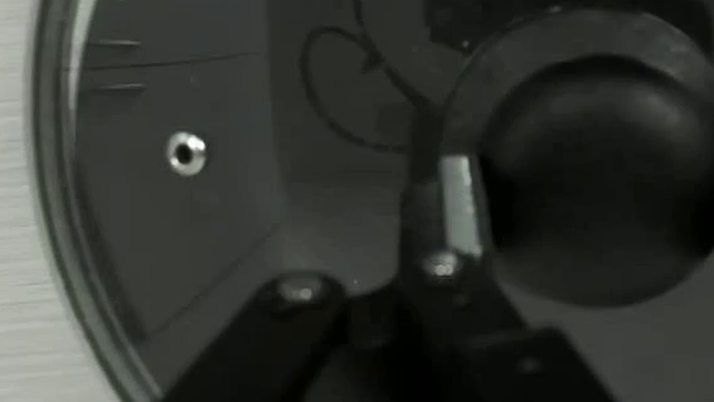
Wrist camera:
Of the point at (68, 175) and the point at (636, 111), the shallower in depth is the point at (636, 111).
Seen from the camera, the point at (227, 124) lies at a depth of 21.8 centimeters.
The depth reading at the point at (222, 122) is 21.8 centimeters.
